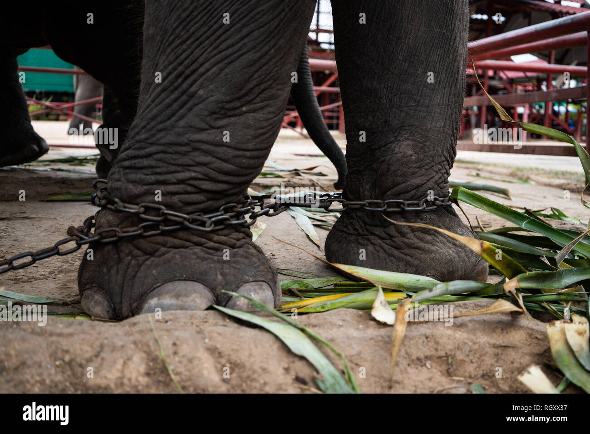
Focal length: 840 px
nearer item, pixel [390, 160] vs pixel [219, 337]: pixel [219, 337]
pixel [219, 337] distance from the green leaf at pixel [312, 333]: 0.15 m
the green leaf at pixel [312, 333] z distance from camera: 1.37 m
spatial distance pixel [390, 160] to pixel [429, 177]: 0.09 m
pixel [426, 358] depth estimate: 1.38 m
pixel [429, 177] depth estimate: 1.81 m
